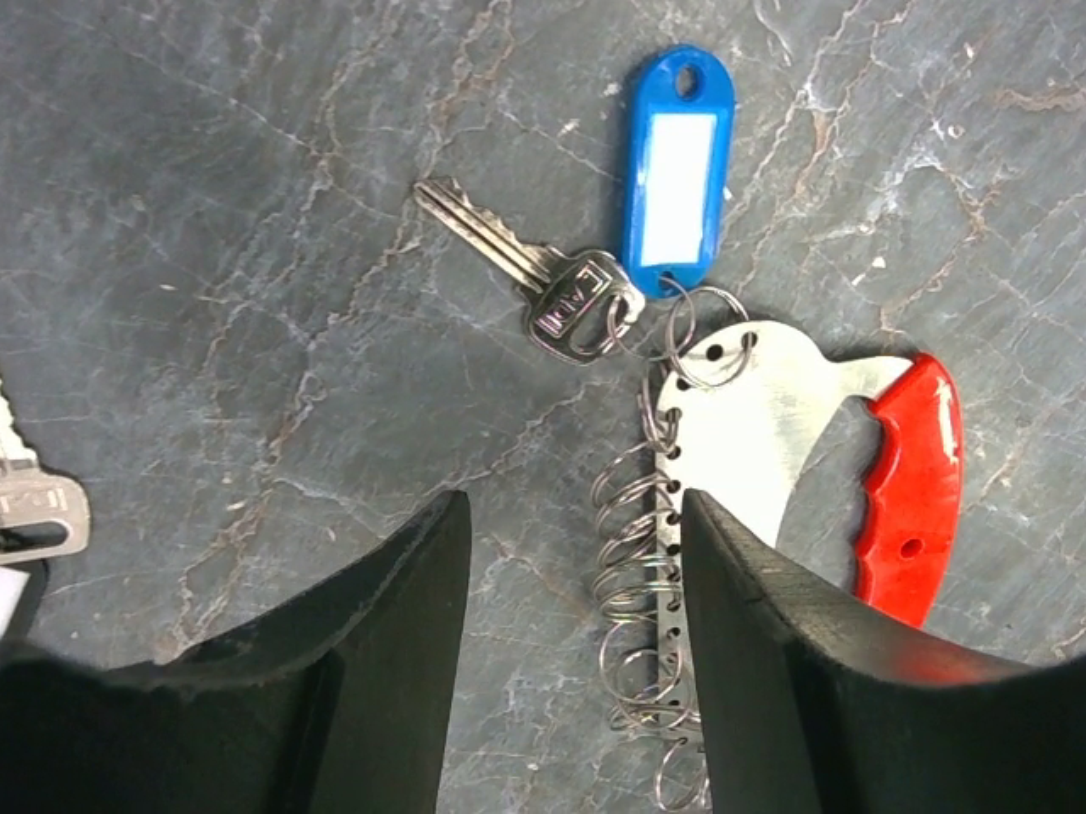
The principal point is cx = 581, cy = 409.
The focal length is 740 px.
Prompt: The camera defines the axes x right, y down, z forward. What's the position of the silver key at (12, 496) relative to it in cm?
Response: (-11.7, 1.8, 14.9)

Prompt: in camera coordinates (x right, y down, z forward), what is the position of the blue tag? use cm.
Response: (1.9, -5.8, 13.9)

